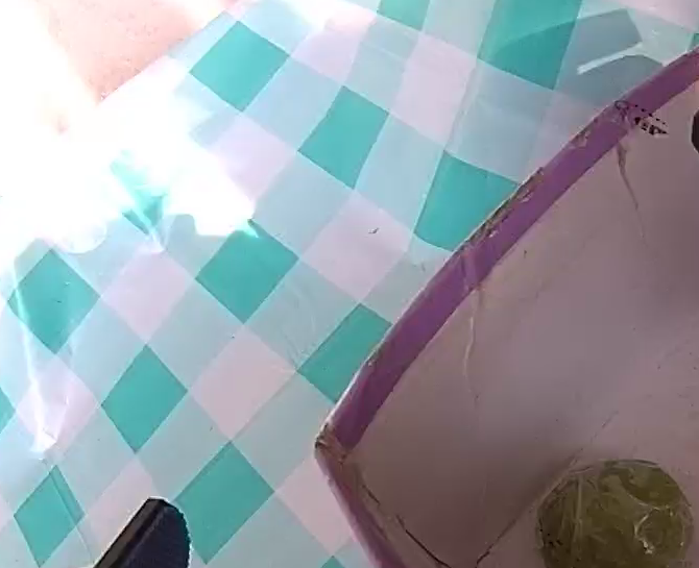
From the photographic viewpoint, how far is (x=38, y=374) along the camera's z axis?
438mm

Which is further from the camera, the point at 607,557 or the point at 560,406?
the point at 560,406

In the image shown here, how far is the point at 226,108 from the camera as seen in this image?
461 mm

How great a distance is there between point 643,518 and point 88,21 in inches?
32.76

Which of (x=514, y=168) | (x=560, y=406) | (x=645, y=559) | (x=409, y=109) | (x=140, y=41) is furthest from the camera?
(x=140, y=41)

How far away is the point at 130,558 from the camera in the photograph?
9.2cm

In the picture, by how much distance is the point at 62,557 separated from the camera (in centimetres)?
36.9

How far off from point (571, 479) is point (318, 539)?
0.13m

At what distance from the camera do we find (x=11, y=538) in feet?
1.30

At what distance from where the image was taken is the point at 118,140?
0.45 m

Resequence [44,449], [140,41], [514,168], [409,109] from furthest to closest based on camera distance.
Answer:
[140,41] → [44,449] → [409,109] → [514,168]

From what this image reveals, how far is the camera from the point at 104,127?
0.45 meters

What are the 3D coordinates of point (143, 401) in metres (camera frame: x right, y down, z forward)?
(-0.141, 0.077, 0.414)

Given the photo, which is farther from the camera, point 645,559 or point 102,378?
point 102,378

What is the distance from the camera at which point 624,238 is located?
0.23 m

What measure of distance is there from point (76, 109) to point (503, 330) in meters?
0.83

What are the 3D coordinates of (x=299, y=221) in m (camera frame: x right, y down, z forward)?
(-0.034, -0.042, 0.429)

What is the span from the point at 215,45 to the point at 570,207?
0.34 metres

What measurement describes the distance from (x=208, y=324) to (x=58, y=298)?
0.416 feet

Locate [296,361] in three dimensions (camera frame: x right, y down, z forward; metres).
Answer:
(-0.032, 0.045, 0.380)

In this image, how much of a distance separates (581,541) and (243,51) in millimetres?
410

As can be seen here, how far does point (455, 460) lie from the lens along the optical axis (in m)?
0.22

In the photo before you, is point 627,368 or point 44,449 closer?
point 627,368
